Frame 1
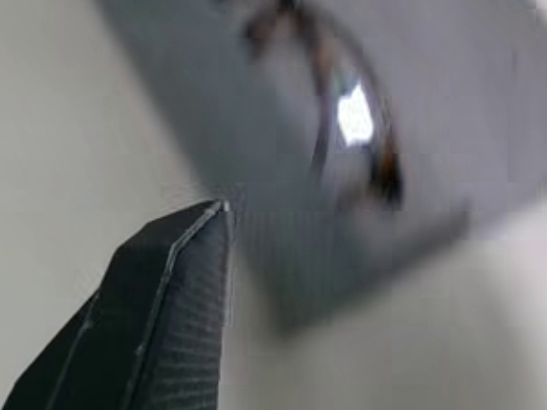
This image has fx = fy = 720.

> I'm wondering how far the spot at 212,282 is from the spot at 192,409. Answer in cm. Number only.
1.8
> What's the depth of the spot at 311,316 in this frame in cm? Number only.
16.9
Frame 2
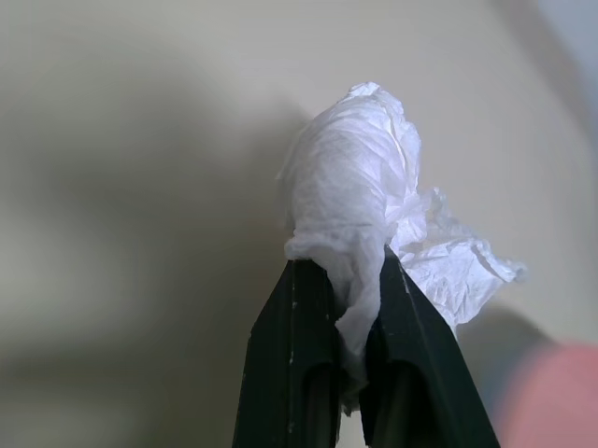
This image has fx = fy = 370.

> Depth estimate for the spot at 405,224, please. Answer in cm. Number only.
10.7
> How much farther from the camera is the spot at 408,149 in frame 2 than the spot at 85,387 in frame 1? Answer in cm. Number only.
4.0
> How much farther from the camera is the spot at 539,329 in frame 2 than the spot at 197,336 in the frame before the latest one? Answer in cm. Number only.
13.2
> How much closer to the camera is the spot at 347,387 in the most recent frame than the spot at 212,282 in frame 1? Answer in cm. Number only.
2.4
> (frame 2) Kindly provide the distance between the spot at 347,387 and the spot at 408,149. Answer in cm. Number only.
6.8
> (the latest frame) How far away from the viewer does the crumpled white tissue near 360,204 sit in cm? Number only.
7.1
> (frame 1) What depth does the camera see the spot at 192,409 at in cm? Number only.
7.7
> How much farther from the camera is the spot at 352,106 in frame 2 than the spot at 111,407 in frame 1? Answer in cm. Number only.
3.2
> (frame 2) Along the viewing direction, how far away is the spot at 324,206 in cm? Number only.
7.1
